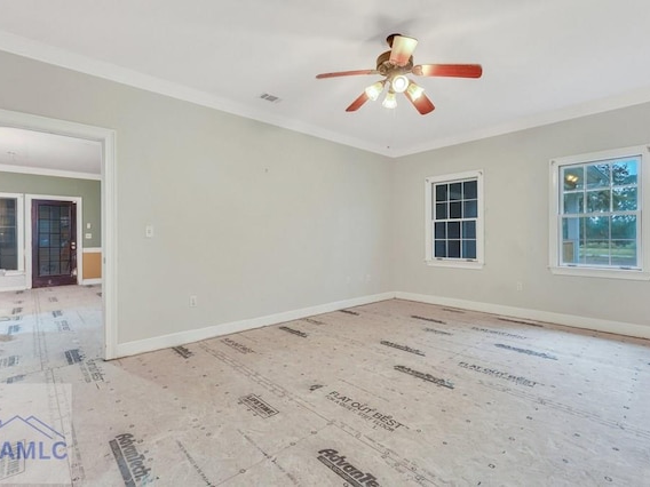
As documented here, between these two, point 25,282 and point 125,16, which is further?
point 25,282

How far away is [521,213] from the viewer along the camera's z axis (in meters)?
4.80

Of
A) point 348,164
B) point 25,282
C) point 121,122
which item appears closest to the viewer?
point 121,122

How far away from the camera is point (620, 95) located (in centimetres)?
384

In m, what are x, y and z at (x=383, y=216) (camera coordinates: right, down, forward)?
(1.13, -0.51, 6.23)

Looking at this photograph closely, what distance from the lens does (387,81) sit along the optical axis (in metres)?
2.96

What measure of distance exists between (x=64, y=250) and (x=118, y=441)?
847 centimetres

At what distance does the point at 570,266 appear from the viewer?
4.35 meters

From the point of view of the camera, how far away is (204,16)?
255 centimetres

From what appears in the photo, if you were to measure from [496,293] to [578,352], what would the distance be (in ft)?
5.74

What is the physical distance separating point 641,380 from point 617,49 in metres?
2.90

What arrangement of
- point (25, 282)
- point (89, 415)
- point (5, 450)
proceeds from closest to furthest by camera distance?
point (5, 450) < point (89, 415) < point (25, 282)

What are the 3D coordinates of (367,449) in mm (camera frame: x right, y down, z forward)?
(247, 1177, 1875)

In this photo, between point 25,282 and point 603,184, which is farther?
point 25,282

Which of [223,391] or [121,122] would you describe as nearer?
[223,391]

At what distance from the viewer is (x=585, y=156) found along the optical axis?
4177mm

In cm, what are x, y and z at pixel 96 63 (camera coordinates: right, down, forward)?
(-214, -169, 316)

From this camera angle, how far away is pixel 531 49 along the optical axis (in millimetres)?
2902

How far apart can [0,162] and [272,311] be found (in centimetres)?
736

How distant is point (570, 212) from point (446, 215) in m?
1.80

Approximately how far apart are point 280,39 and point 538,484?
3454mm

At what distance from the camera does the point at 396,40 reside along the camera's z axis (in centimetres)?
241

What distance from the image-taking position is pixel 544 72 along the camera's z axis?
331cm
